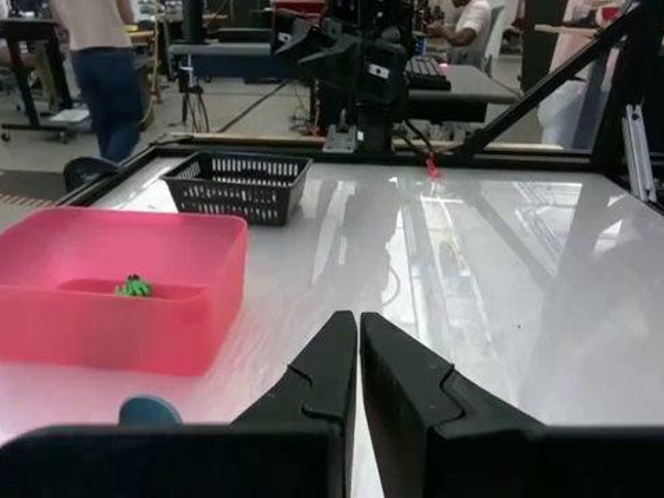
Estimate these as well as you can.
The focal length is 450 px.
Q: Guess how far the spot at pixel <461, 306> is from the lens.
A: 383mm
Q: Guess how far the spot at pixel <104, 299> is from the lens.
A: 263mm
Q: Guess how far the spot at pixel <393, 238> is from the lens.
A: 496mm
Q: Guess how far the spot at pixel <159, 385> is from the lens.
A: 294mm
